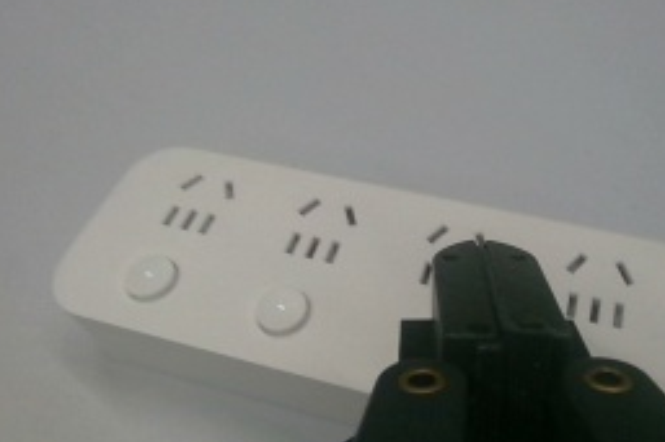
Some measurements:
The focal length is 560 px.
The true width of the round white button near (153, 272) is 0.6in.
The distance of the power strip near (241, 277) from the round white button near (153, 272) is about 1.0in.
